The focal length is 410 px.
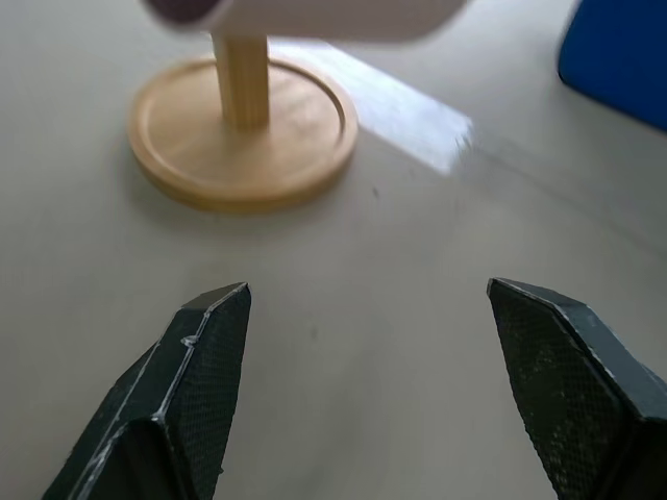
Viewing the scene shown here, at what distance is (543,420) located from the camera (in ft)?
0.25

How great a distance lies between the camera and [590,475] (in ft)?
0.20

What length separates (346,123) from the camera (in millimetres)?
237

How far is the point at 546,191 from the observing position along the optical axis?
0.799ft

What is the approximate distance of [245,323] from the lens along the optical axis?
0.10 m

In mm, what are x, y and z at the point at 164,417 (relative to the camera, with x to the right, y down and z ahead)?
(-23, 23, 56)

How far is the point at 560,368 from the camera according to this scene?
70mm

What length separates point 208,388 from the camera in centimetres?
7.1

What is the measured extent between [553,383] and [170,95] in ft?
0.77

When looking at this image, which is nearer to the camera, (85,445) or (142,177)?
(85,445)

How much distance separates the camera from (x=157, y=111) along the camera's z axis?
8.83 inches

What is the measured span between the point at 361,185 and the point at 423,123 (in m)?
0.08

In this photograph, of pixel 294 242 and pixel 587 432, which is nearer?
pixel 587 432

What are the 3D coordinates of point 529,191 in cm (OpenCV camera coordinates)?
(11.9, -3.5, 24.2)

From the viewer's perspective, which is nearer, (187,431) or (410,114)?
(187,431)

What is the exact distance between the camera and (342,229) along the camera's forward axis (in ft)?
0.66

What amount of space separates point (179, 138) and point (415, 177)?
0.13 m

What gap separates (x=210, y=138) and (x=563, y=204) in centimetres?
20.3

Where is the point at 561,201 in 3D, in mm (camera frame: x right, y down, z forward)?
(137, -28, 239)

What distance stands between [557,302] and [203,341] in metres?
0.06

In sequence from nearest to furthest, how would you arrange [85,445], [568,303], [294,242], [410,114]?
[85,445], [568,303], [294,242], [410,114]

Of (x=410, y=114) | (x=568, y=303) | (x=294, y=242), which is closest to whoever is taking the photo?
(x=568, y=303)
